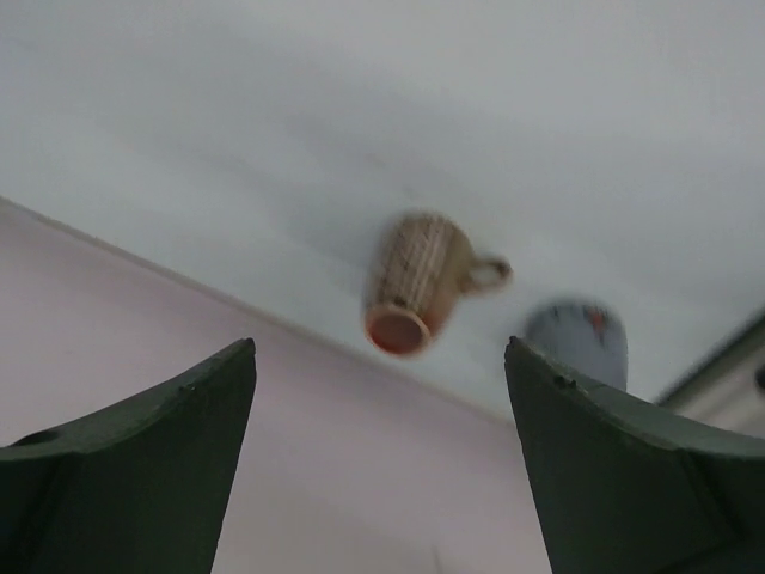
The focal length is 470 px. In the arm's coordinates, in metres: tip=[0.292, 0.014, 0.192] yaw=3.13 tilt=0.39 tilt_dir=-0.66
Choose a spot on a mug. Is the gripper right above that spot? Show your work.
Mug: pixel (428, 266)
Spot straight below the gripper: (474, 150)
Gap right in the picture: about -0.014 m
Gap up in the picture: about -0.057 m
Picture right, in the arm's axes = (cos(yaw), sin(yaw)) = (cos(3.13), sin(3.13)) = (-1.000, 0.012)
Picture up, in the arm's axes = (-sin(yaw), cos(yaw)) = (-0.012, -1.000)
Move = gap right * picture right + gap up * picture up = -0.014 * (-1.000, 0.012) + (-0.057) * (-0.012, -1.000) = (0.015, 0.057) m
Goal = tip + move = (0.292, 0.014) + (0.015, 0.057) = (0.307, 0.071) m
Length of the move = sqrt(0.015^2 + 0.057^2) = 0.059 m
Lined up (within 0.02 m)? 0.059 >= 0.02, so no
